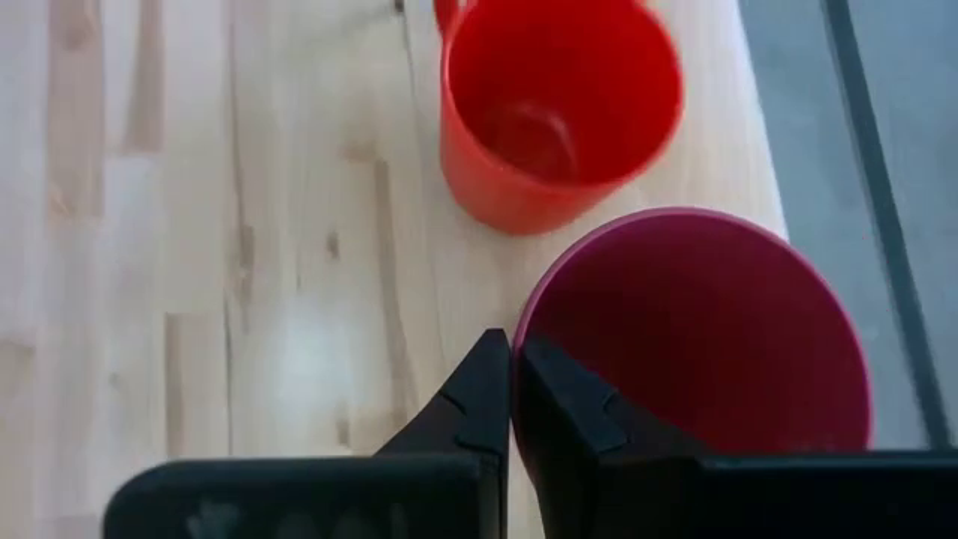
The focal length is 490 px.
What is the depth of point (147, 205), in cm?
37.6
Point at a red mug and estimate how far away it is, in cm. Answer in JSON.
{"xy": [563, 77], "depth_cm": 21.7}
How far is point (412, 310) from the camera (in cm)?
38.7
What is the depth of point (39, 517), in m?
0.338
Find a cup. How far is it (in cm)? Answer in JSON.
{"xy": [686, 306], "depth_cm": 13.4}
